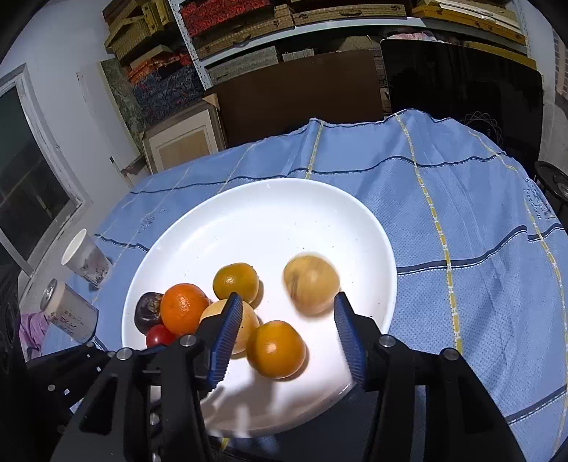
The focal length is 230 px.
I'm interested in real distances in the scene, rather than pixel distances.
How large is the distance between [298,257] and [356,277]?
0.167ft

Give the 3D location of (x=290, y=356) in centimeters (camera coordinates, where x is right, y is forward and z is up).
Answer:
(0.3, 11.4, -7.1)

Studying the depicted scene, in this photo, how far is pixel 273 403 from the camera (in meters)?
0.115

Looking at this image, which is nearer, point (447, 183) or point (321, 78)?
point (447, 183)

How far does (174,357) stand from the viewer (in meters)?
0.064

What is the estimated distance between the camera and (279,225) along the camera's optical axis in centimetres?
24.2

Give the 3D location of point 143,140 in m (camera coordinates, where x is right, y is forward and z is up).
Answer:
(-0.947, 1.225, 0.621)

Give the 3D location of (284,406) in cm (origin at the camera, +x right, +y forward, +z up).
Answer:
(-0.1, 10.9, -10.8)

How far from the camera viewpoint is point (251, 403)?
119 millimetres

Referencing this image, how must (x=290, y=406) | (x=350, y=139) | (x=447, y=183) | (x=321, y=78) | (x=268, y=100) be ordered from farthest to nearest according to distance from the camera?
(x=268, y=100)
(x=321, y=78)
(x=350, y=139)
(x=447, y=183)
(x=290, y=406)

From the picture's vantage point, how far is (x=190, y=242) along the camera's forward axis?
0.842ft

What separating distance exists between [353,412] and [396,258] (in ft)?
0.429

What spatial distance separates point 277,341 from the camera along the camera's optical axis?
11.9 centimetres

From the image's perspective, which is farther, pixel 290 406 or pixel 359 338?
pixel 290 406

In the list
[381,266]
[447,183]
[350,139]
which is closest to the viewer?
[381,266]

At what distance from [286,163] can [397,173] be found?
0.177m

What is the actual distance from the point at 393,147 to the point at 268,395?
331mm

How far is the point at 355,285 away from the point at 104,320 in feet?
1.062

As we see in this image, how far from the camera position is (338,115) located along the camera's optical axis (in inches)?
38.82

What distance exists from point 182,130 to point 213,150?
0.808ft

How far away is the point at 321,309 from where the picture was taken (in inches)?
5.74

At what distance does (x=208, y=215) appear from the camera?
26.6 cm

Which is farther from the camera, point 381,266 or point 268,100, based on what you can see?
point 268,100
